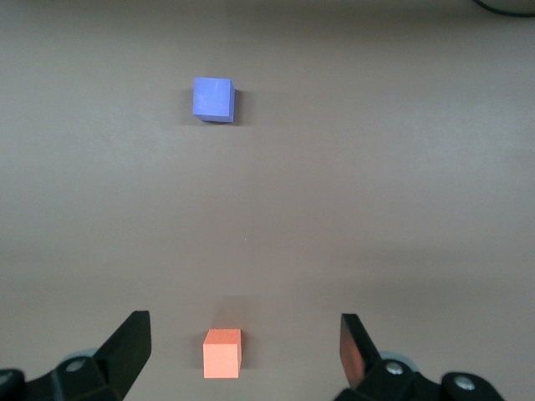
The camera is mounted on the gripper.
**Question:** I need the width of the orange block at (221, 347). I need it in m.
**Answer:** 0.066 meters

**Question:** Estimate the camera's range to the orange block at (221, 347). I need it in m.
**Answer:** 0.570 meters

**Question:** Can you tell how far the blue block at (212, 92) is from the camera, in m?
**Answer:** 0.527 meters

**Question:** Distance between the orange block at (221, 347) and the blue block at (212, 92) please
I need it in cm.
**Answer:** 43.9 centimeters

